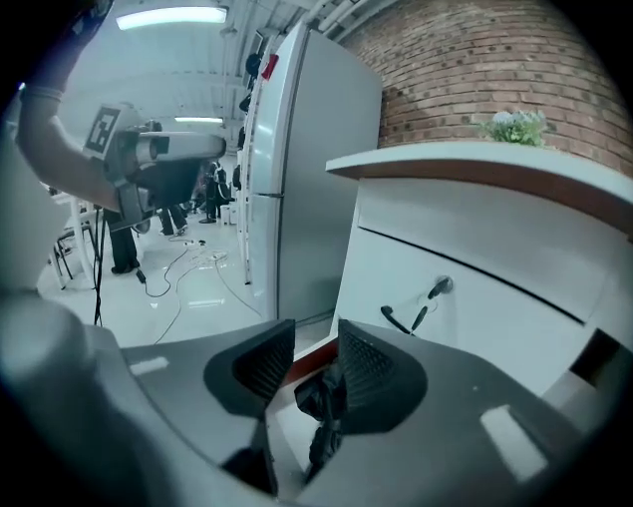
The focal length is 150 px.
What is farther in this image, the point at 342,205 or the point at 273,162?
the point at 342,205

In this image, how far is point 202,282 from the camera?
103.1 centimetres

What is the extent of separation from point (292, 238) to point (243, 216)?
0.561 m

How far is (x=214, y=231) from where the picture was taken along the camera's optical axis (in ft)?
7.739

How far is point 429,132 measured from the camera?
47.4 centimetres

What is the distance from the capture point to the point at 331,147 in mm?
547

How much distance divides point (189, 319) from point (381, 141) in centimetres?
154.1

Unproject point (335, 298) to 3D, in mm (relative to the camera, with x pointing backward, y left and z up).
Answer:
(-914, -118, -284)

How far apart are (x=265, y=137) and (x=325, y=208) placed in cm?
39.9

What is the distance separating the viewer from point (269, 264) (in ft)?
1.928

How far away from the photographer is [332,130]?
0.518 m

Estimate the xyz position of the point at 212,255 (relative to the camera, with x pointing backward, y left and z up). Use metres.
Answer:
(-1.459, 1.131, -0.030)

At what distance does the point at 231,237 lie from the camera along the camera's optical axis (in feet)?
7.065

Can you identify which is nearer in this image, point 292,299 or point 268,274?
point 268,274

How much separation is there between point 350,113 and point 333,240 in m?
0.611

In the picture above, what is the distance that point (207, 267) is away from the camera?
4.042ft

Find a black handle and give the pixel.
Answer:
[420, 316]

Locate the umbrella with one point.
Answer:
(322, 397)

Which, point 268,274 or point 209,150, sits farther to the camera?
point 268,274
